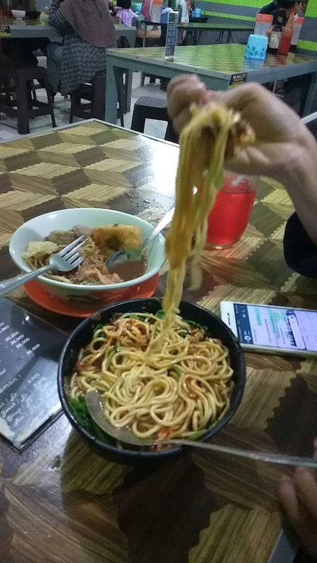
**width of the bowl of yellow noodle at (151,376)?**
The physical width of the bowl of yellow noodle at (151,376) comes out to 16.7 cm.

**How long is the white bowl of soup at (95,256) physically?**
The overall length of the white bowl of soup at (95,256) works out to 16.6 cm.

**Give me the depth of the spoon in bowl at (127,254).**
The spoon in bowl at (127,254) appears at a camera distance of 63.1 cm.

